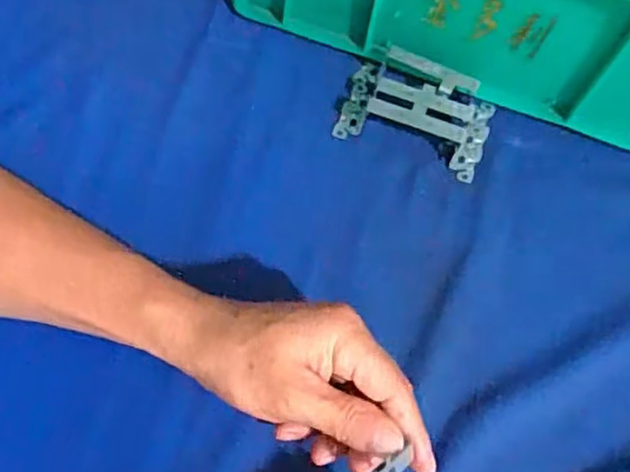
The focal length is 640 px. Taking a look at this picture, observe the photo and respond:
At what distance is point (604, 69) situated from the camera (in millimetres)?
444

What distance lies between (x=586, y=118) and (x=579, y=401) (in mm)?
206

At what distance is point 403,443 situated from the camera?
313 mm

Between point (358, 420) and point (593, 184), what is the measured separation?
0.27 metres

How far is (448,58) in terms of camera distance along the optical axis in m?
0.49

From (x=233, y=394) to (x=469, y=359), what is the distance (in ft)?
0.53

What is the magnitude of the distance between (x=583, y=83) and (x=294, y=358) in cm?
29.4

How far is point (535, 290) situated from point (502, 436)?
0.330 ft

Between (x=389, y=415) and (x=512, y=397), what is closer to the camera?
(x=389, y=415)

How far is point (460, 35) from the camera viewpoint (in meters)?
0.46

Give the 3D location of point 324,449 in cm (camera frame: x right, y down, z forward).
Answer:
(0.4, 11.6, 34.3)

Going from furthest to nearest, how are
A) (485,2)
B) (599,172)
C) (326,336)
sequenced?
(599,172), (485,2), (326,336)

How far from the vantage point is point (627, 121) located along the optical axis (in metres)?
0.47

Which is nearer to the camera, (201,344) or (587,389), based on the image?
(201,344)

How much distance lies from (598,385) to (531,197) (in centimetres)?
13.6

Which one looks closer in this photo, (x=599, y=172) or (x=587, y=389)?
(x=587, y=389)

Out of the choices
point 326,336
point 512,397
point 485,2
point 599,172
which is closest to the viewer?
point 326,336

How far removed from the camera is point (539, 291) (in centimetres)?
43.0

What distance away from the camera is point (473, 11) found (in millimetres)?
442

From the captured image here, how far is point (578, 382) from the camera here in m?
0.40

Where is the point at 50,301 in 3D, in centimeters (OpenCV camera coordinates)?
(-14.8, 3.7, 34.2)

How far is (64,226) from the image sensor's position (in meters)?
0.35

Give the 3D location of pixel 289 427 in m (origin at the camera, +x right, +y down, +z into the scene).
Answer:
(-0.015, 0.106, 0.350)
